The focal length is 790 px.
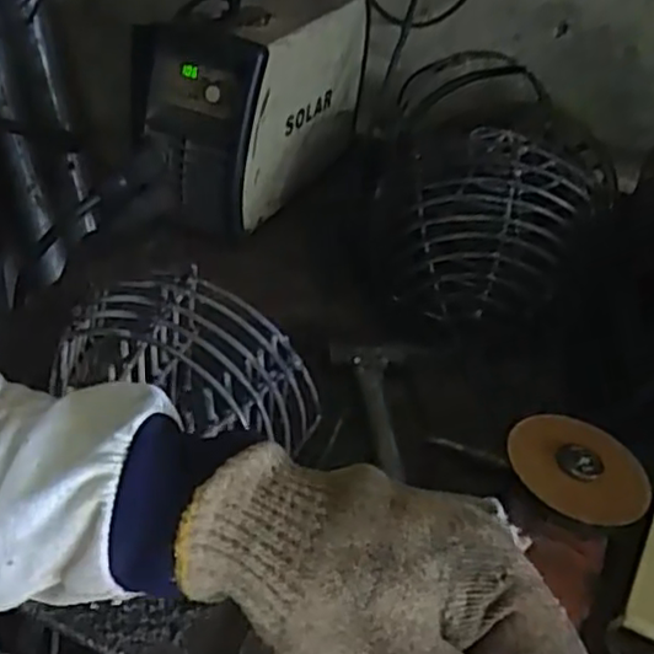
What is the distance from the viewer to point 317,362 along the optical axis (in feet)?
2.497

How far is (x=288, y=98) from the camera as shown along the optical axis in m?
0.888

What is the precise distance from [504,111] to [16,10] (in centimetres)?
75.3

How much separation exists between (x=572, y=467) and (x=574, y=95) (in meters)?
0.701

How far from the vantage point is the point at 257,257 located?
89.1cm

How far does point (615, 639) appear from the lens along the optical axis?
527mm

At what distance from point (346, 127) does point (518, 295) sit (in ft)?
1.348

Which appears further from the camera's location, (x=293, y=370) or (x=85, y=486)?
(x=293, y=370)

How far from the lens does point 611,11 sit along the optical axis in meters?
1.063

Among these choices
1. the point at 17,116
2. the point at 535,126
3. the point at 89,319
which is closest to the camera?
the point at 89,319

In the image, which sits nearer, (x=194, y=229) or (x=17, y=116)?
(x=194, y=229)

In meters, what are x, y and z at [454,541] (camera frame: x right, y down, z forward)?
(0.039, 0.068, 0.257)

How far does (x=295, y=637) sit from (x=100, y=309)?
408 millimetres

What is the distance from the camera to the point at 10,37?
121.3 centimetres

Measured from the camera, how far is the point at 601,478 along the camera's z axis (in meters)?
0.545

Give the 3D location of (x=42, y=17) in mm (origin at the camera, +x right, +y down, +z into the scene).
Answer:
(-469, -509, 1253)

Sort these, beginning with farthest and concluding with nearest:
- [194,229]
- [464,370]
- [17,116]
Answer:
[17,116]
[194,229]
[464,370]

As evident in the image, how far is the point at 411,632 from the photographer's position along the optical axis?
0.245 meters

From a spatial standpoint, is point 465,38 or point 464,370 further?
point 465,38

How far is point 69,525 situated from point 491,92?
934 millimetres

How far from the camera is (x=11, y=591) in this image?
0.289 metres

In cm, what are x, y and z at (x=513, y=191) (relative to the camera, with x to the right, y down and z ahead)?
(17.3, -12.9, 77.6)

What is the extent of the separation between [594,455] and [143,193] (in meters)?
0.538
